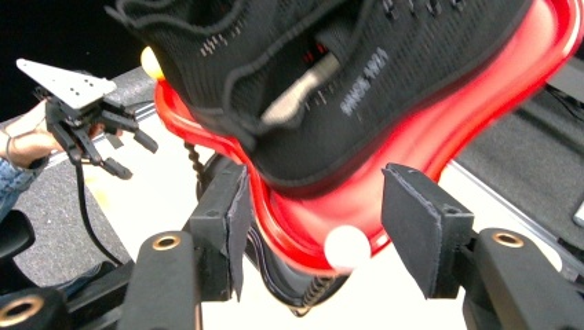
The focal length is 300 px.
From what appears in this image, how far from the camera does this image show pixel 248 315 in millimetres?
480

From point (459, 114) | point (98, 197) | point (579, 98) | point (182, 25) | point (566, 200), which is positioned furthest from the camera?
point (579, 98)

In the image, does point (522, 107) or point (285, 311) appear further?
point (522, 107)

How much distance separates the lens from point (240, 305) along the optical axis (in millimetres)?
486

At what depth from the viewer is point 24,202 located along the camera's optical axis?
3.983 ft

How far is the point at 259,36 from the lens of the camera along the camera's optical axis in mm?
203

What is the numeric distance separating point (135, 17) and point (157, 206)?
458 millimetres

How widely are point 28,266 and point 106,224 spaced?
0.918 feet

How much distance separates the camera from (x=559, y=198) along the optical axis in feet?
4.546

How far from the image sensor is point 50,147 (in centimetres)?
40.9

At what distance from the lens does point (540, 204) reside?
1.362m

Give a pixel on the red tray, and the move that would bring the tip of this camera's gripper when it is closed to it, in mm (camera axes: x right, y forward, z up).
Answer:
(441, 129), offset (111, 126, 34)

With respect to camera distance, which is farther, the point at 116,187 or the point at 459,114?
the point at 116,187

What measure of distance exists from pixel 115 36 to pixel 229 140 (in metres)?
1.438

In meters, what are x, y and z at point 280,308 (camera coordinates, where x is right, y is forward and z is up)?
(-0.018, 0.487, -0.235)

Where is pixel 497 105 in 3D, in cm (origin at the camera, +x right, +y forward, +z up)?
(16.0, 23.1, 4.6)

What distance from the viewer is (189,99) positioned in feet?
0.756

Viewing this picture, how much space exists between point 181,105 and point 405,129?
0.210m
